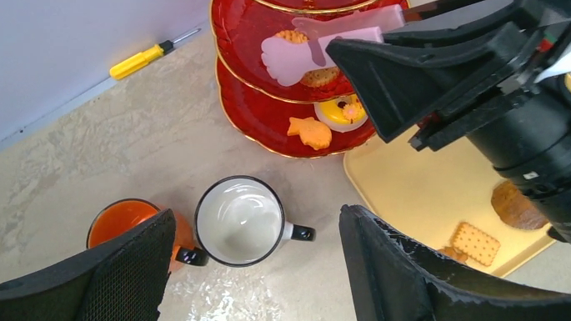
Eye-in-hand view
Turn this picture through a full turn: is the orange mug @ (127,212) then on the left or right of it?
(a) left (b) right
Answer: a
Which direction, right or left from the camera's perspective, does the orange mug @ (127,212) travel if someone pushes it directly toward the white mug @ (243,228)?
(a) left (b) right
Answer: b
